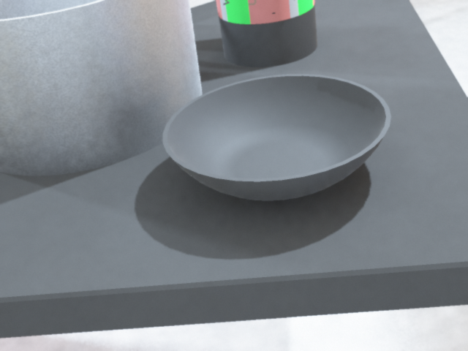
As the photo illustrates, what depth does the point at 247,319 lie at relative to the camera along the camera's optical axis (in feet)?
1.232

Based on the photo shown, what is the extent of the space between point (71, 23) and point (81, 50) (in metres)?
0.019

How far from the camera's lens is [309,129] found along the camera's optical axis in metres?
0.479

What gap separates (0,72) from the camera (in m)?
0.446

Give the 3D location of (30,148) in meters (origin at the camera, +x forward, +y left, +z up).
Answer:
(0.477, 0.142, 0.019)

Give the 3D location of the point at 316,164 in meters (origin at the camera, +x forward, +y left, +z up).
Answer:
(0.446, -0.054, 0.007)

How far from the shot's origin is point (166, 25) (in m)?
0.480

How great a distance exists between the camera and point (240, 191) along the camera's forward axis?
1.274 feet

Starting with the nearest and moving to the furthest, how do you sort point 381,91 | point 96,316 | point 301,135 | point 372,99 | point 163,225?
1. point 96,316
2. point 163,225
3. point 372,99
4. point 301,135
5. point 381,91

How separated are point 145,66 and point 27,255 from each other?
0.502ft

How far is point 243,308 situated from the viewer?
0.372 metres

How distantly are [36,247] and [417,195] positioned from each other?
0.758 ft

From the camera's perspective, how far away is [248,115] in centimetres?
49.0

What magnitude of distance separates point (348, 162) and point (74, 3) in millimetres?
348

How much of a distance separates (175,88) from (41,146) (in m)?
0.105

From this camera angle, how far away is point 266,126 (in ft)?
1.601

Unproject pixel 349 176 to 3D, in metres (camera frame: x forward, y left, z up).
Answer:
(0.435, -0.074, -0.001)

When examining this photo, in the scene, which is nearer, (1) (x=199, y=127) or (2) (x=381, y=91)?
(1) (x=199, y=127)

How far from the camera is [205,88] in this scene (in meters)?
0.584

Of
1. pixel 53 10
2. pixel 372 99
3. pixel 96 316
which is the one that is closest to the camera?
pixel 96 316

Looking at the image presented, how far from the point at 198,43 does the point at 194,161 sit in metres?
0.265

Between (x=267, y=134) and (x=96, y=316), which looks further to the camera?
(x=267, y=134)
